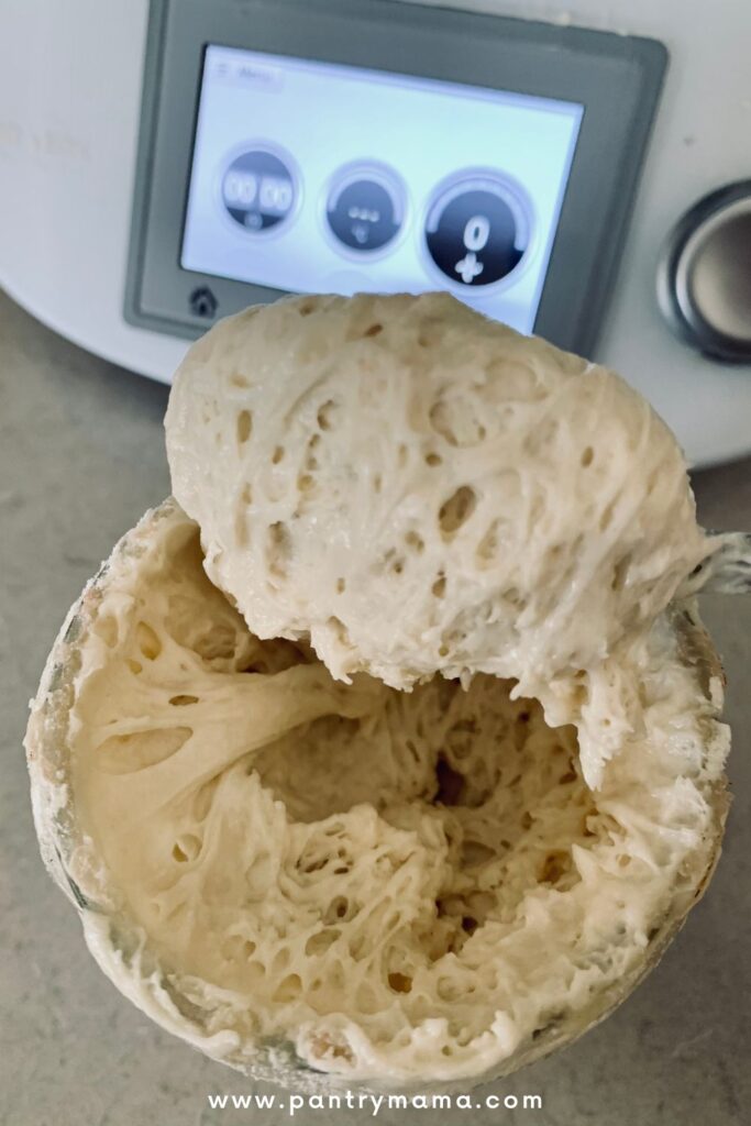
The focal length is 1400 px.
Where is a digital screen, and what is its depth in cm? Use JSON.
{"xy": [376, 181], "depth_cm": 35.0}
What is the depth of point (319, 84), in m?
0.35
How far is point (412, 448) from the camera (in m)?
0.25
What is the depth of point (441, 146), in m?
0.35
